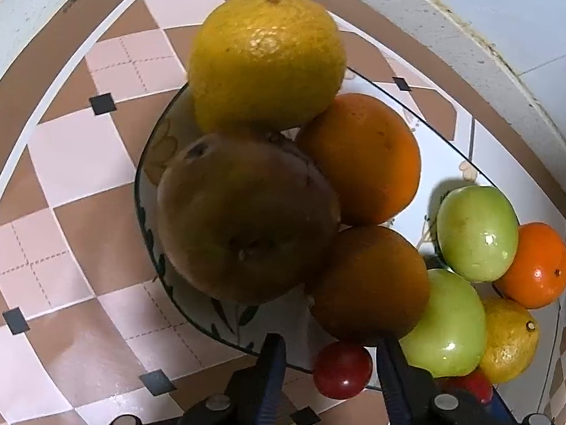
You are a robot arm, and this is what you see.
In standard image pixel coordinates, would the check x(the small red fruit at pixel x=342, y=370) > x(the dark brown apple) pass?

yes

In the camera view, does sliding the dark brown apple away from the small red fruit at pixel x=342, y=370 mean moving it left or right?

left

